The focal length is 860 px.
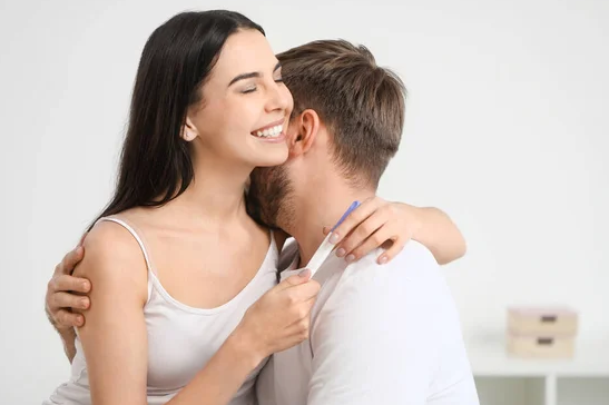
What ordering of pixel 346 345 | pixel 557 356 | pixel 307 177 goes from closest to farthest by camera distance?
pixel 346 345, pixel 307 177, pixel 557 356

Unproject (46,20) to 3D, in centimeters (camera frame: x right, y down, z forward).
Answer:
(-109, -77, 362)

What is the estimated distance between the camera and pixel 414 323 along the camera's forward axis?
153 cm

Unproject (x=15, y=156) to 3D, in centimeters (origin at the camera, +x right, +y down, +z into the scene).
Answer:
(-122, -19, 362)

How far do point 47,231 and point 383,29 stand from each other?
166cm

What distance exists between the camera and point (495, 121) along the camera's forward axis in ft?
12.0

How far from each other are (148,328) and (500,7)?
2.48m

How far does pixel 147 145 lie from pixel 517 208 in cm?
229

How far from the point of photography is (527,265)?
3.73 m

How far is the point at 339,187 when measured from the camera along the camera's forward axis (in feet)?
5.91

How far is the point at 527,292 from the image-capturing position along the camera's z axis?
3739mm

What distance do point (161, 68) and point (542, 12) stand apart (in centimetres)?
240

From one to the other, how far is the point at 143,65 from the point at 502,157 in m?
2.24

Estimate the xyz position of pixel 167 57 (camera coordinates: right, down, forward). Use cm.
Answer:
(-27, -29, 171)

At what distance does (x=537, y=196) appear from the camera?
3.69 metres

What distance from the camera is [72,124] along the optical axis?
3.62 metres

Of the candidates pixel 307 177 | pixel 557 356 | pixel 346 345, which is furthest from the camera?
pixel 557 356

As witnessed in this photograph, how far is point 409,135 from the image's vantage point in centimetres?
363

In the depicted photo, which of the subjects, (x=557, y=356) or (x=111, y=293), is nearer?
(x=111, y=293)

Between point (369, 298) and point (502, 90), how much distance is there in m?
2.33

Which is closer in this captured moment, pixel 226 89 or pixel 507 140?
pixel 226 89

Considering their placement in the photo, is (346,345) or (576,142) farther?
(576,142)

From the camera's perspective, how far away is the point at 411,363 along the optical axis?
59.5 inches
